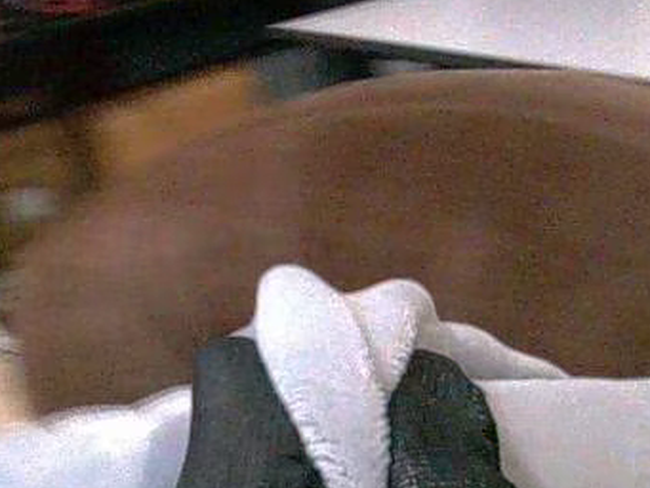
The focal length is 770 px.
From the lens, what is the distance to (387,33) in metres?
0.932

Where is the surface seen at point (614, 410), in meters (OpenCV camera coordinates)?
(0.035, 0.020, 0.096)

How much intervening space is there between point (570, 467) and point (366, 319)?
3.0 centimetres

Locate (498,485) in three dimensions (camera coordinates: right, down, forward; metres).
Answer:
(0.014, 0.020, 0.065)

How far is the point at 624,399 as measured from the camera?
9.8 centimetres

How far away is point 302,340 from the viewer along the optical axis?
7.8 cm

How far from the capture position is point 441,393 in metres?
0.074

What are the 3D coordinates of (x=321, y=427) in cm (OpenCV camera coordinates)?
(0.0, 1.6, 6.8)

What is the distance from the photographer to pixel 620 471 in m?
0.090

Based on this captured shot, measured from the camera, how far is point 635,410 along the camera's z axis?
0.097m

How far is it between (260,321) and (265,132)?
72.1cm

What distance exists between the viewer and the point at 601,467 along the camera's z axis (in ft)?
0.294

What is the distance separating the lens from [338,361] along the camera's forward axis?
0.247 ft

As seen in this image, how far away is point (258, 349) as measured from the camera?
80mm

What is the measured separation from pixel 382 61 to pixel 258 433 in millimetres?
889
